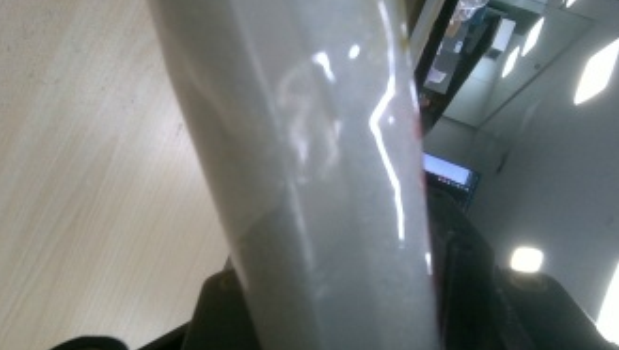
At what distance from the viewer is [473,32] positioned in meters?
2.865

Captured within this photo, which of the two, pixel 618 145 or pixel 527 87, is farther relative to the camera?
pixel 527 87

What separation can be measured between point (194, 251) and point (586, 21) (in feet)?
13.867

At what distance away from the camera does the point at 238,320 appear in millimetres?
66

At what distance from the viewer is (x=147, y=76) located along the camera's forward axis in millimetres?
260

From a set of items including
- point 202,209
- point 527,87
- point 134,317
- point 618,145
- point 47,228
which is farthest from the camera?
point 527,87

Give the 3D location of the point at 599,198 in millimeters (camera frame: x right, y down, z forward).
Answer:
(2123, 172, 2920)

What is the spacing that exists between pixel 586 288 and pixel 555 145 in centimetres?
126.7

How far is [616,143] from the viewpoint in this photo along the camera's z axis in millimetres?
2938

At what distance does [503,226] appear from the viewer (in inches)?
145.13

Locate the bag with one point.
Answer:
(326, 153)

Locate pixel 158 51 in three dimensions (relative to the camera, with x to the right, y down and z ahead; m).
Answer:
(-0.094, -0.077, 0.261)

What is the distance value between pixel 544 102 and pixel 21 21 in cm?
425.9

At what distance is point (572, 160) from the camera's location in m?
3.263

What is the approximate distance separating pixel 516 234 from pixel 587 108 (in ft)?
3.906

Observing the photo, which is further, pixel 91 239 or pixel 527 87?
pixel 527 87

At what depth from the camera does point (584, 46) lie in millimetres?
3520

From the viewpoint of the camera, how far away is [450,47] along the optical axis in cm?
268.7
